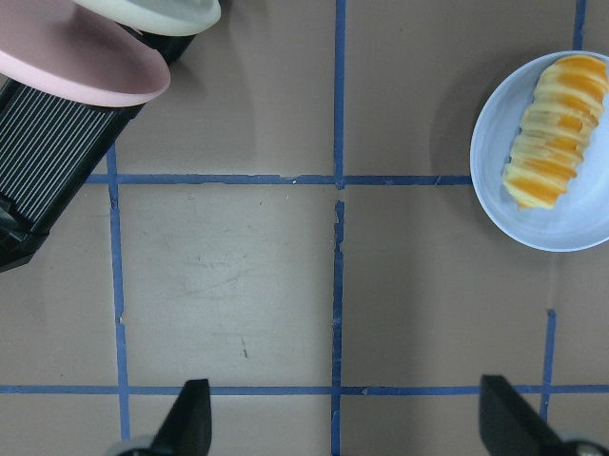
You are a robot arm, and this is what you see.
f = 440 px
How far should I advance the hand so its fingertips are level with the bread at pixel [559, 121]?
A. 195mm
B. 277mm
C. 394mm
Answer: B
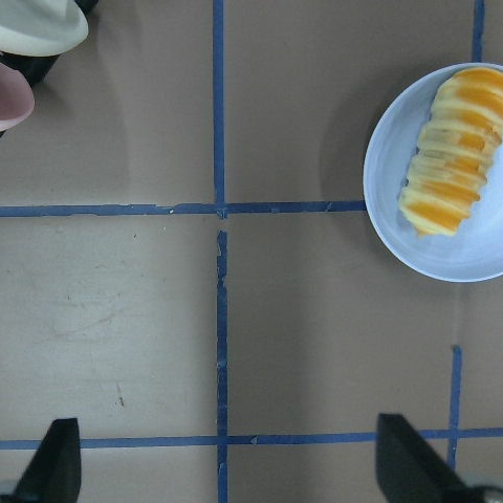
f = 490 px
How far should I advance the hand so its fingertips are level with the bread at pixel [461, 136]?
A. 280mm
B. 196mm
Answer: A
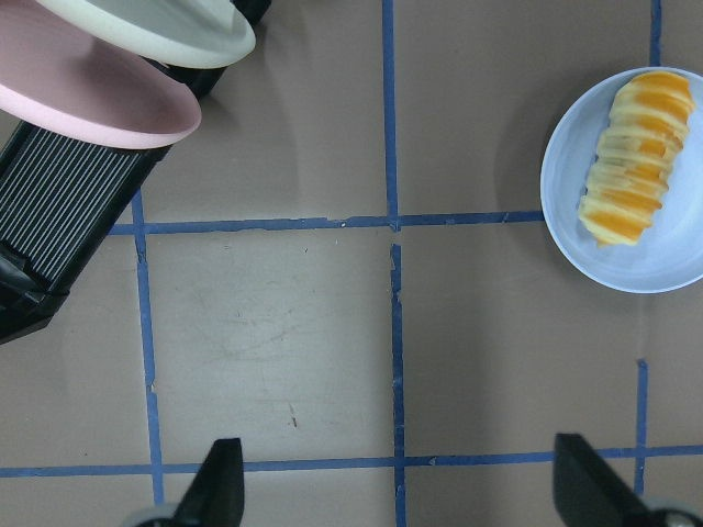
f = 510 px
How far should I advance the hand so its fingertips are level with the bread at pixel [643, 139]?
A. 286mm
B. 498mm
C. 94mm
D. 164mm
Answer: A
